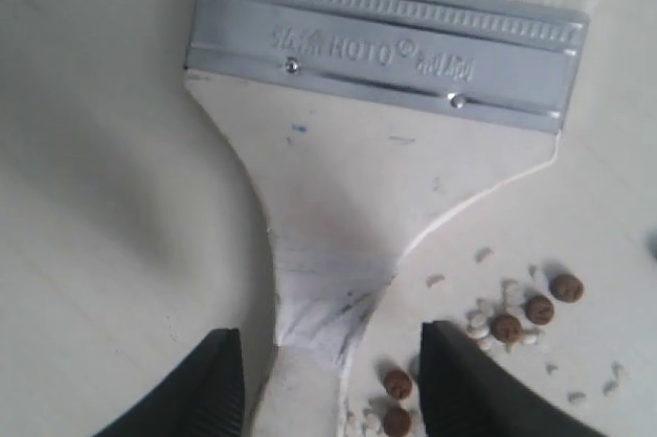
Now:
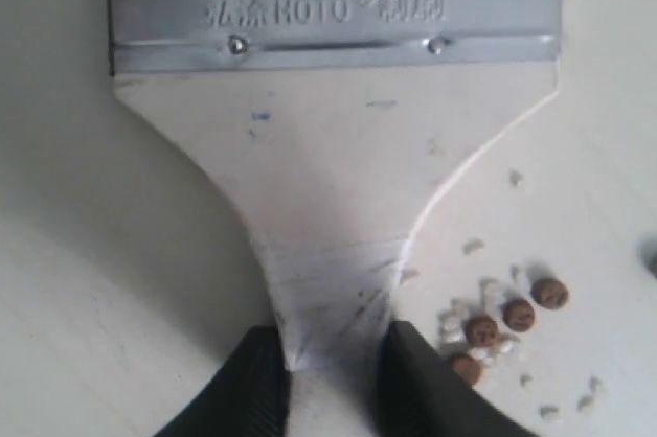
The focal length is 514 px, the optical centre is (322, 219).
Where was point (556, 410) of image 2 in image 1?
[582, 395]
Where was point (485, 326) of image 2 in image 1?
[508, 323]
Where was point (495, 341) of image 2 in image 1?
[519, 335]
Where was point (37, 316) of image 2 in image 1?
[123, 333]
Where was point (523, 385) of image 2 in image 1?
[550, 373]
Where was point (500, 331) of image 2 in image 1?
[523, 326]
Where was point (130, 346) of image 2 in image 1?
hidden
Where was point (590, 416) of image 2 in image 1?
[615, 400]
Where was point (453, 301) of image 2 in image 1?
[478, 301]
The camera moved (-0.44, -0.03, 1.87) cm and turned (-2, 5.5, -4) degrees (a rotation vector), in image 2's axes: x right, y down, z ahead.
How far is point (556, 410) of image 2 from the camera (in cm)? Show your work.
In image 1: (582, 395)
Lens distortion: small
Without the rotation = (582, 395) rotated by (2, -5.5, 4) degrees = (509, 384)
Disparity in x = 509 - 556 = -47 px
Pixels from centre = 509 - 322 = 187 px
Depth = (focal length · move right - pixels from centre · move ahead) / disparity = (514 · (-0.44) - 187 · 1.87) / (-47) = (-226.16 - 349.69) / (-47) = -575.85 / (-47) = 12.3 cm
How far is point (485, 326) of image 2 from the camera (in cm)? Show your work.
In image 1: (508, 323)
Lens distortion: small
Without the rotation = (508, 323) rotated by (2, -5.5, 4) degrees = (446, 312)
Disparity in x = 446 - 485 = -39 px
Pixels from centre = 446 - 322 = 124 px
Depth = (focal length · move right - pixels from centre · move ahead) / disparity = (514 · (-0.44) - 124 · 1.87) / (-39) = (-226.16 - 231.88) / (-39) = -458.04 / (-39) = 11.7 cm
